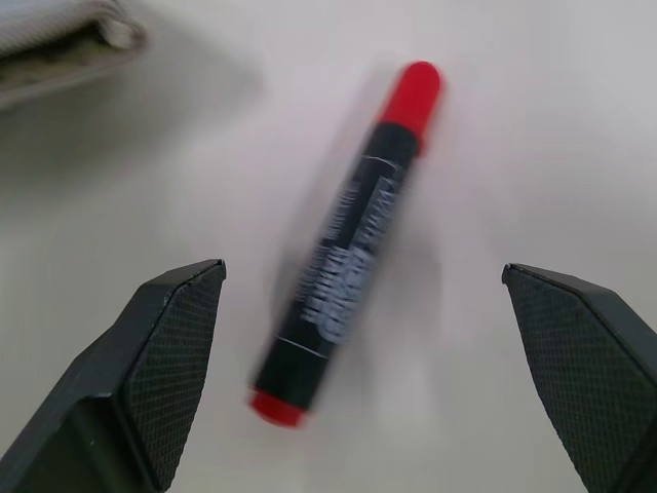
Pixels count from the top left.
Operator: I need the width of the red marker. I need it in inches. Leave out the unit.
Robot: 0.7
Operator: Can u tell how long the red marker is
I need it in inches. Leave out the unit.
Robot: 4.7
